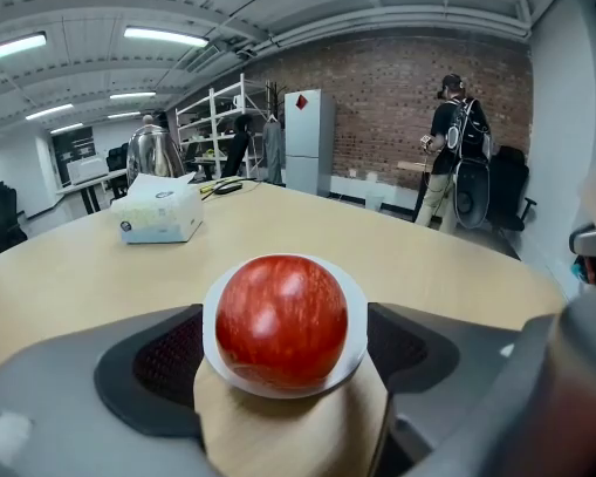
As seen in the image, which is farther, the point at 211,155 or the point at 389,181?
the point at 211,155

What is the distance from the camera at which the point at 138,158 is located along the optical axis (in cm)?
28.3

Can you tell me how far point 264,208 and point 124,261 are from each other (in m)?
0.283

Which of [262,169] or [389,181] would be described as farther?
[262,169]

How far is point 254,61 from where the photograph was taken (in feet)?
7.713

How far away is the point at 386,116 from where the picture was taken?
1.891 metres

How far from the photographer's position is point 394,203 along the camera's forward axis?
7.732 feet

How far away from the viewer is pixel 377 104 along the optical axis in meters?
1.875

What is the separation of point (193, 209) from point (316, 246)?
217 millimetres

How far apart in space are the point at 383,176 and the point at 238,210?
8.150ft

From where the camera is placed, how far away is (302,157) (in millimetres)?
2211

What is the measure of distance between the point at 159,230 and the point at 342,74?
2.939 meters

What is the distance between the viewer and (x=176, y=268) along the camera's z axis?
0.658ft

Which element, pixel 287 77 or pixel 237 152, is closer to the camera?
pixel 237 152

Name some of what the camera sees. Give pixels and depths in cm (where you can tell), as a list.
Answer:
- brick wall (411, 93): 157.9 cm
- round red apple (281, 322)

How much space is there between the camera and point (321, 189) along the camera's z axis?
8.068 feet

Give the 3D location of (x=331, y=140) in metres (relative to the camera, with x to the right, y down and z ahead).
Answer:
(0.511, -1.418, 2.323)

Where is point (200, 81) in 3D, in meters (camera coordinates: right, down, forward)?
(-2.466, -4.035, 3.142)
